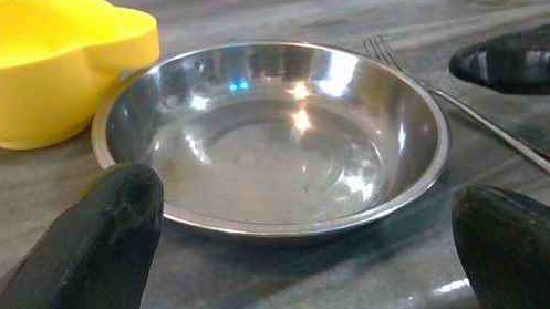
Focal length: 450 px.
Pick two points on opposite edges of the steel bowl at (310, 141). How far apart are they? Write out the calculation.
Physical size ≈ 15.2 cm
Edge pixels: (94, 131), (448, 148)
Apparent size = √((448 - 94)² + (148 - 131)²) = 354 px
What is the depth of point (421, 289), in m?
0.171
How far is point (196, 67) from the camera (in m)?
0.251
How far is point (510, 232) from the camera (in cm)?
8.0
